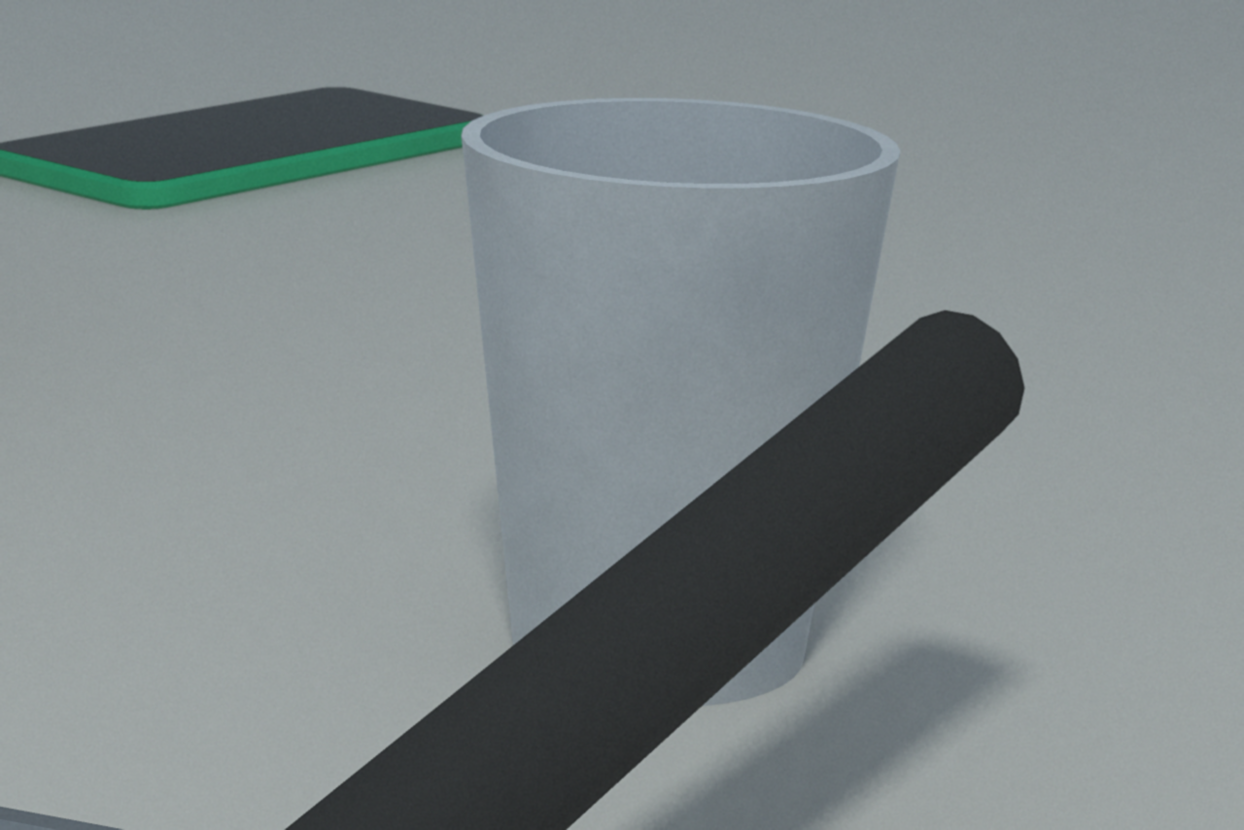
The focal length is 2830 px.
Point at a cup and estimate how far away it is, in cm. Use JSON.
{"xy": [659, 316], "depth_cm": 44.6}
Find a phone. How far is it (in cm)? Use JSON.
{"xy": [233, 147], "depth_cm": 85.2}
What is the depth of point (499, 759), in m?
0.334
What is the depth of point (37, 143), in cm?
84.7
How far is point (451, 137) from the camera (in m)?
0.896
